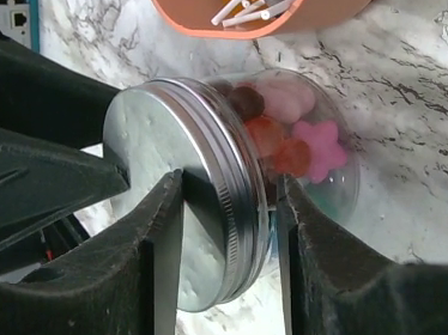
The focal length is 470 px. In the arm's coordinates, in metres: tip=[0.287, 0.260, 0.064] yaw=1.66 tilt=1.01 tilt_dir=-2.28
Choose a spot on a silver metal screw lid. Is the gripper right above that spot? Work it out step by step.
Silver metal screw lid: pixel (226, 193)
Going straight down, the gripper lands at: (236, 185)
Error right in the image ≈ 0.006 m (as if seen from straight overhead; perspective puts the point's pixel left of the landing spot)
Error up in the image ≈ 0.001 m
Image right, in the arm's axes = (cos(yaw), sin(yaw)) = (cos(1.66), sin(1.66)) = (-0.089, 0.996)
Image up, in the arm's axes = (-sin(yaw), cos(yaw)) = (-0.996, -0.089)
Move = error right × image right + error up × image up = 0.006 × (-0.089, 0.996) + 0.001 × (-0.996, -0.089) = (-0.002, 0.006) m
Goal = tip + move = (0.287, 0.260) + (-0.002, 0.006) = (0.285, 0.266) m
Distance to move = √((-0.002)² + 0.006²) = 0.006 m
Lined up (within 0.02 m)? 0.006 < 0.02, so yes
